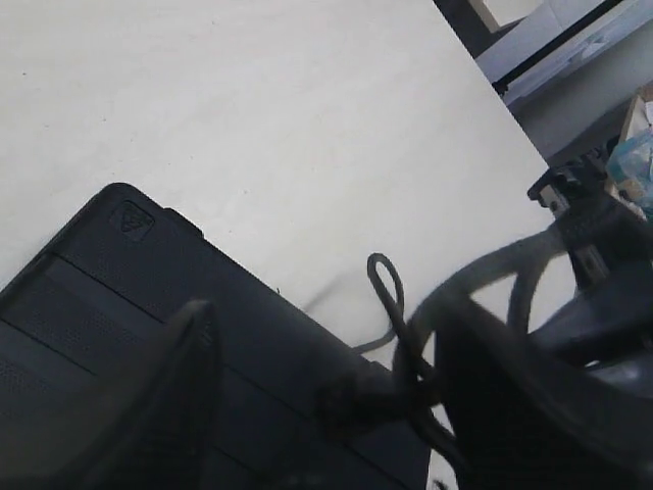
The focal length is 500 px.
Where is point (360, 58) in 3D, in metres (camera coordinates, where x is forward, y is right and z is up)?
(0.650, 0.047, 0.211)

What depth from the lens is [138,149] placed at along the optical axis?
0.37 meters

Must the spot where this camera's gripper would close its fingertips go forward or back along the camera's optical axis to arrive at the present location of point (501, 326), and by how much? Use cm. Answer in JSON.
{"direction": "back", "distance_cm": 2.3}

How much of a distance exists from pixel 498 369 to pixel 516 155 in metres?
0.83

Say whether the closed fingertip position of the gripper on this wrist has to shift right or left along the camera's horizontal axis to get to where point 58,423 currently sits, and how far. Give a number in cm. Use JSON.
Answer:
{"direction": "left", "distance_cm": 3.7}

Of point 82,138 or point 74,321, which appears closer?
point 74,321

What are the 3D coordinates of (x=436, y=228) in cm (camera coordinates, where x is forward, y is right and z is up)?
(58.9, 13.1, -0.7)

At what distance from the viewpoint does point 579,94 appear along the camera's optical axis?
235.7 centimetres

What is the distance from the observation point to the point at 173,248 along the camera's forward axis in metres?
0.28

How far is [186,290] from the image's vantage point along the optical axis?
0.910 ft

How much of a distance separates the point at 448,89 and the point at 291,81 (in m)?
0.35

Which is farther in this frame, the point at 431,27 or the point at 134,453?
the point at 431,27

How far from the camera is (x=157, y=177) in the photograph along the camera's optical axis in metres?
0.37

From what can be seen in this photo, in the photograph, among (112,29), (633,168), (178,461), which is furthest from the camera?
(633,168)

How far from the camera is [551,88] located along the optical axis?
2414 mm

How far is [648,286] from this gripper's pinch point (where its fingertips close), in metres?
0.13

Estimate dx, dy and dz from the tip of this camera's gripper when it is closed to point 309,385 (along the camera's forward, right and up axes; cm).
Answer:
(18.1, -1.0, -6.5)

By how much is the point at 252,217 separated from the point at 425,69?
470 millimetres

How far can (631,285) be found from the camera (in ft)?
0.60

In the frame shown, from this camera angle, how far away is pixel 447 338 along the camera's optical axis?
109 millimetres

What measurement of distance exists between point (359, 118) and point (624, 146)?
3.286 ft

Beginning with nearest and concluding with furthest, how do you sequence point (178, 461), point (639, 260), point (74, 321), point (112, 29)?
point (178, 461) → point (639, 260) → point (74, 321) → point (112, 29)

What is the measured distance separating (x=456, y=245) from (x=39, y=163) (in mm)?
445

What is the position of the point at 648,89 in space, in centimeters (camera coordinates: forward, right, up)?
(208.7, 133.3, 54.7)

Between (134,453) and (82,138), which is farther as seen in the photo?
(82,138)

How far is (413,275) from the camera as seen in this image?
523 mm

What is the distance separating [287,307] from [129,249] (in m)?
0.10
